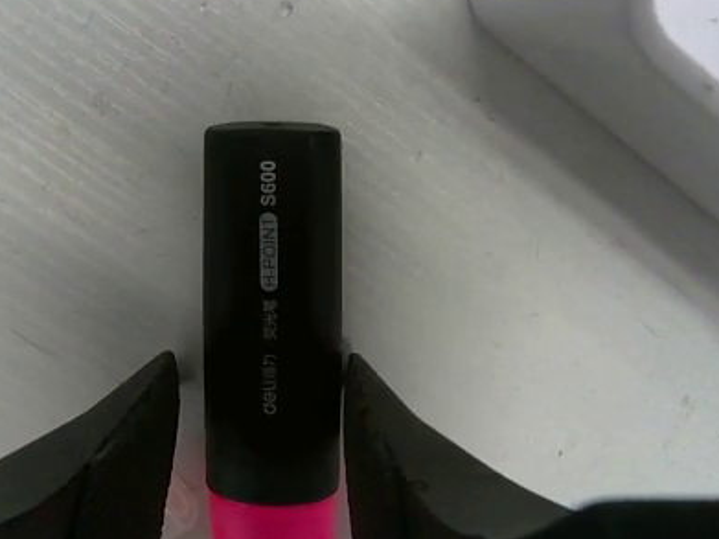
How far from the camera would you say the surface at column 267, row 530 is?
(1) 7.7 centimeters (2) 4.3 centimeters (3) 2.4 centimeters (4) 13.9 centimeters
4
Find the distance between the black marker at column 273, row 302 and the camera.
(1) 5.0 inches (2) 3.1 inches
1
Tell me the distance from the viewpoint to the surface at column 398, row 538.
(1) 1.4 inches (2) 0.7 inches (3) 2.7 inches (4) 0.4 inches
3
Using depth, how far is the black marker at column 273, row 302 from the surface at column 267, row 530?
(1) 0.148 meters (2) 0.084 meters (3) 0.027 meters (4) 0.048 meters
4
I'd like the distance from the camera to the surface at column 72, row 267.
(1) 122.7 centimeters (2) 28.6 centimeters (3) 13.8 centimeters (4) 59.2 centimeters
3
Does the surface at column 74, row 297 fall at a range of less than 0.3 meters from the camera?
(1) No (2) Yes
2
